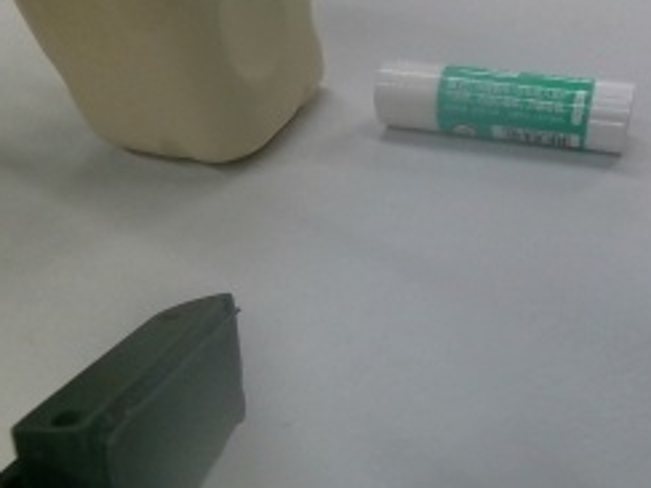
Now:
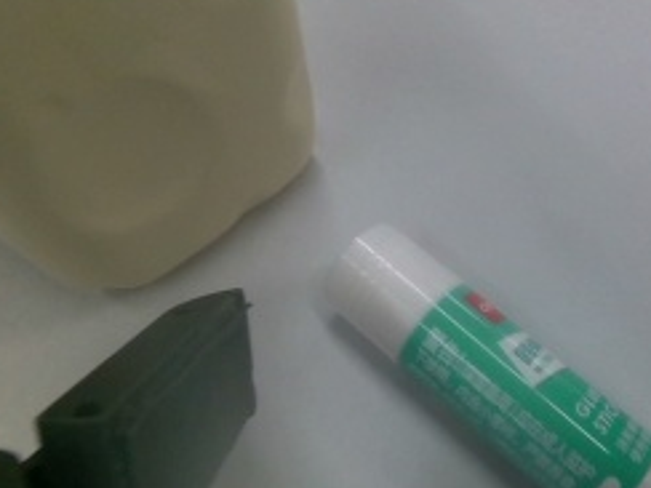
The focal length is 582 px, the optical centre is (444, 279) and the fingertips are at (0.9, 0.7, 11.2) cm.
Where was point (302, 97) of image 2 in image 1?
[315, 25]
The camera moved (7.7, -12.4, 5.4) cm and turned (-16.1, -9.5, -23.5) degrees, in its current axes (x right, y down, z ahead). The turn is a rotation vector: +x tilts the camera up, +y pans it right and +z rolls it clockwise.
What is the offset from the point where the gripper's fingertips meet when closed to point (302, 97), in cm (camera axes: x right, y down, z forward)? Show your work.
In image 1: (315, 25)
Lens distortion: small
Without the rotation = (315, 25) rotated by (16.1, 9.5, 23.5) degrees = (566, -214)
Parallax in y = -214 - 97 = -311 px
Pixels from centre = -214 - 279 = -493 px
Depth = (focal length * move down - pixels from centre * move ahead) / parallax = (582 * (-12.4) - (-493) * 5.4) / (-311) = (-7216.8 - (-2662.2)) / (-311) = -4554.6 / (-311) = 14.6 cm
Right of the camera = (x - centre x) * depth / focal length = (302 - 444) * 14.6 / 582 = -3.6 cm
Down from the camera = (y - centre y) * depth / focal length = (97 - 279) * 14.6 / 582 = -4.6 cm
From the fingertips = (right, down, depth) - fingertips = (-3.6, -4.6, 14.6) - (0.9, 0.7, 11.2) = (-4.5, -5.3, 3.4) cm
Is that point where the fingertips would close? no
